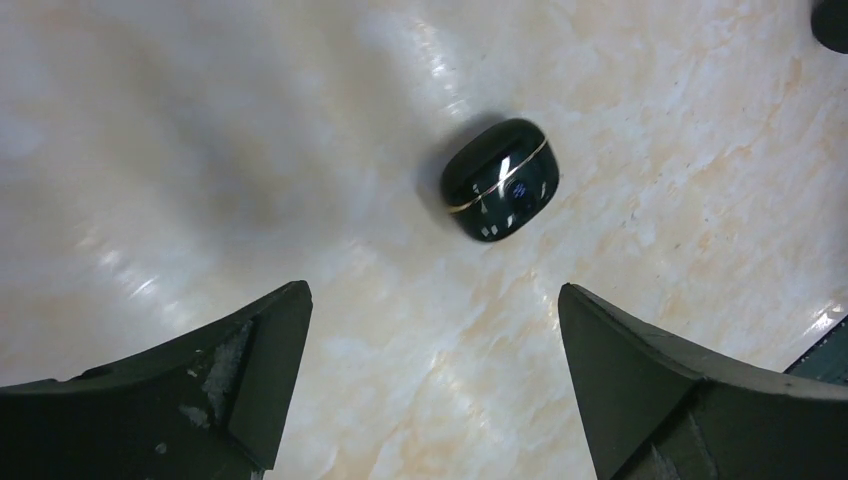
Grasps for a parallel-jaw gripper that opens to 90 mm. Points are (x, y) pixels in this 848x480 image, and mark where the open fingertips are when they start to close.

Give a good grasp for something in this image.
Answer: [[428, 230], [552, 126]]

